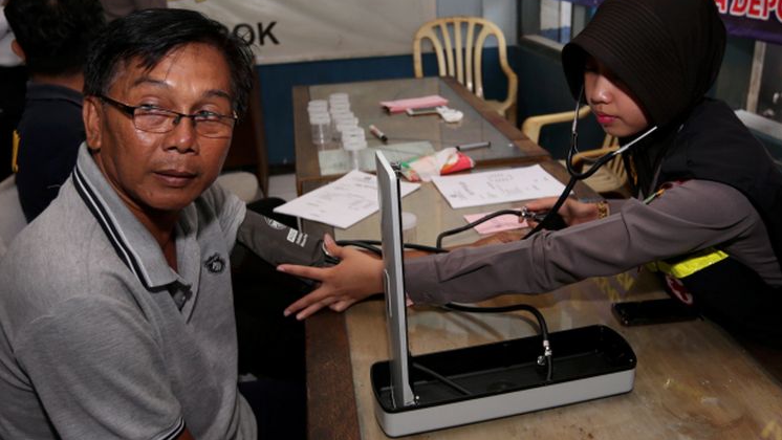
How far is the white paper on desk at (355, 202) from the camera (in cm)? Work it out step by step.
Edges: (274, 211), (419, 184)
True size ≈ 36.5 cm
Size in the image = √((419 - 274)² + (211 - 184)²) = 147 px
Focal length ≈ 650 px
Distance from the camera = focal length × true size / size in the image = 650 × 36.5 / 147 = 161.4 cm
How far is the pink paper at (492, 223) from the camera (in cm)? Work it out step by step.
Edges: (468, 222), (527, 222)
True size ≈ 13.1 cm
Size in the image = 527 - 468 = 59 px
Distance from the camera = focal length × true size / size in the image = 650 × 13.1 / 59 = 144.3 cm
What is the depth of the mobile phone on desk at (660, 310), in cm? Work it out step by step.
Edges: (614, 316), (693, 308)
True size ≈ 13.4 cm
Size in the image = √((693 - 614)² + (316 - 308)²) = 79 px
Distance from the camera = focal length × true size / size in the image = 650 × 13.4 / 79 = 110.3 cm
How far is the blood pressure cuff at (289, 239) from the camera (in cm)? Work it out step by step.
Edges: (237, 228), (334, 263)
True size ≈ 20.7 cm
Size in the image = √((334 - 237)² + (263 - 228)²) = 103 px
Distance from the camera = focal length × true size / size in the image = 650 × 20.7 / 103 = 130.6 cm
